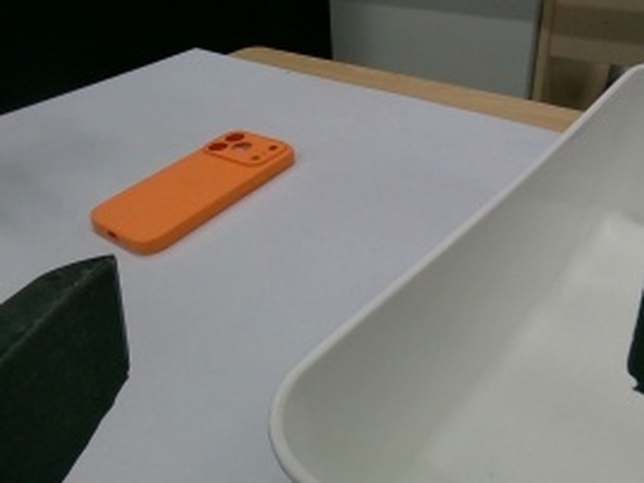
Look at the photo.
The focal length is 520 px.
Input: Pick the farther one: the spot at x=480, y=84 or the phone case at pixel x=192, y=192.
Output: The spot at x=480, y=84.
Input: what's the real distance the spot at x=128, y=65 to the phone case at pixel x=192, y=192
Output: 107.6 cm.
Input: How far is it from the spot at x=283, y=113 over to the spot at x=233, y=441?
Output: 35.0 cm.
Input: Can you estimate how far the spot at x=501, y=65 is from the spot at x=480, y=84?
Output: 9.1 cm.
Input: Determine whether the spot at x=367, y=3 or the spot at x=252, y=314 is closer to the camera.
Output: The spot at x=252, y=314.
